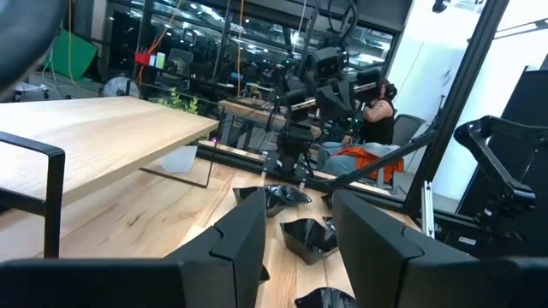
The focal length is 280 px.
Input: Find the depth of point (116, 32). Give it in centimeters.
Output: Maybe 434.1cm.
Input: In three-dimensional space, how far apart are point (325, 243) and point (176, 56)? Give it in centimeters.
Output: They're about 442.6cm apart.
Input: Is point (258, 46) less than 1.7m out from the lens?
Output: no
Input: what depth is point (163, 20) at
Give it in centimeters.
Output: 414.5cm.
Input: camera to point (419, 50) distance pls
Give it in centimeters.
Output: Point (419, 50) sits about 399.2cm away.
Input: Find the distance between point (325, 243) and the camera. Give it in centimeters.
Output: Somewhere near 46.7cm.
